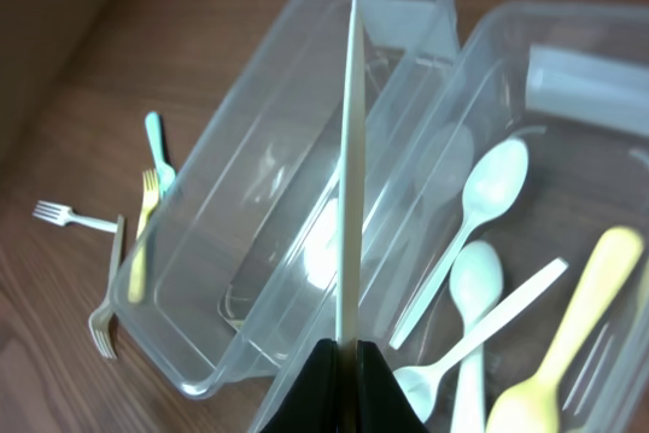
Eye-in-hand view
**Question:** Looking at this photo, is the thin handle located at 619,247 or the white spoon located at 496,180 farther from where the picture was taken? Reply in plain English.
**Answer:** Of the pair the thin handle located at 619,247 and the white spoon located at 496,180, the one farther out is the white spoon.

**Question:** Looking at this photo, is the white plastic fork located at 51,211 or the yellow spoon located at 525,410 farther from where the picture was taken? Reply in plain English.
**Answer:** Of the pair the white plastic fork located at 51,211 and the yellow spoon located at 525,410, the one farther out is the white plastic fork.

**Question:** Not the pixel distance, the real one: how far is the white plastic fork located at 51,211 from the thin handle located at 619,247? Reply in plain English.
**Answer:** The distance separating the white plastic fork located at 51,211 and the thin handle located at 619,247 is roughly 25.4 inches.

